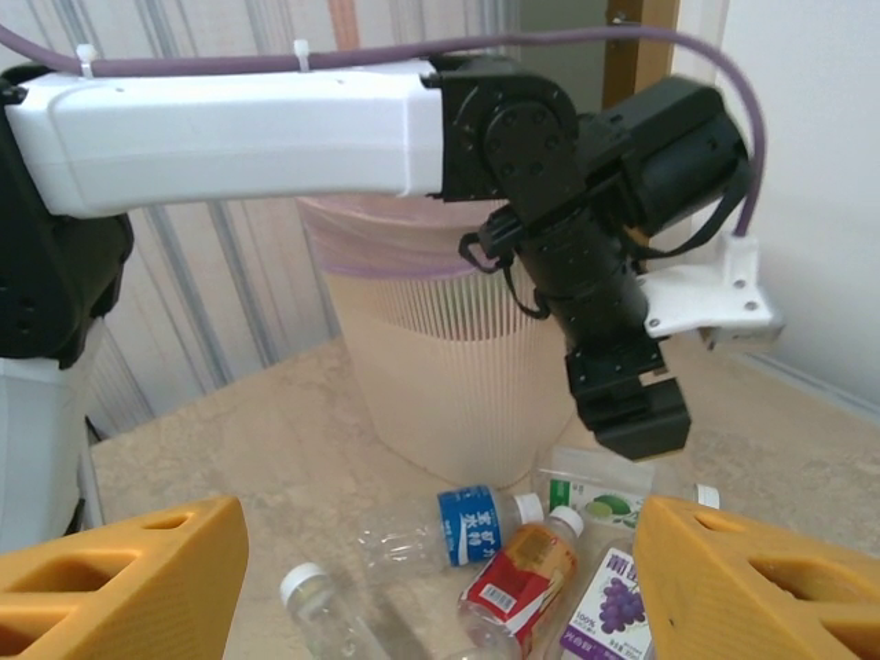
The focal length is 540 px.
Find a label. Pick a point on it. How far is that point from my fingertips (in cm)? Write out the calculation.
Where the fingertips would meet: pixel (440, 522), depth: about 9.4 cm
Label: pixel (472, 528), depth: about 45.1 cm
Forward = object depth - fingertip depth = 45.1 - 9.4 = 35.7 cm
Right of the fingertips: about 2.9 cm
Down from the fingertips: about 13.5 cm
Total distance = sqrt(forward^2 + right^2 + down^2) = sqrt(35.7^2 + 2.9^2 + 13.5^2) = 38.3 cm
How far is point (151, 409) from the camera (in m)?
0.764
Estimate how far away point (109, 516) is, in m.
0.572
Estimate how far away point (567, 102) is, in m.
0.242
